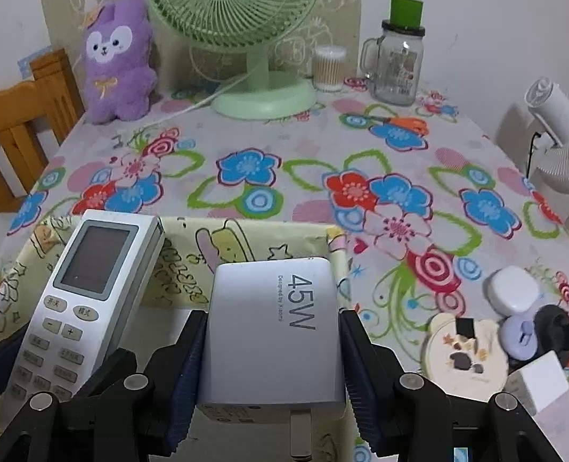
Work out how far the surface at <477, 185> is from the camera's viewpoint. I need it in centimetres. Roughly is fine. It's about 36cm away.
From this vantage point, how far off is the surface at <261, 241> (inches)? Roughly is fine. Around 7in.
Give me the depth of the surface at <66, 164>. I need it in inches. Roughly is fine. 16in, roughly.
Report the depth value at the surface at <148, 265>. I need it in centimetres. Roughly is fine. Estimated at 15cm.
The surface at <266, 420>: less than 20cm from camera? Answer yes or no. yes
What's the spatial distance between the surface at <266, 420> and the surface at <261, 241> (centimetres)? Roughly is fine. I get 10cm.
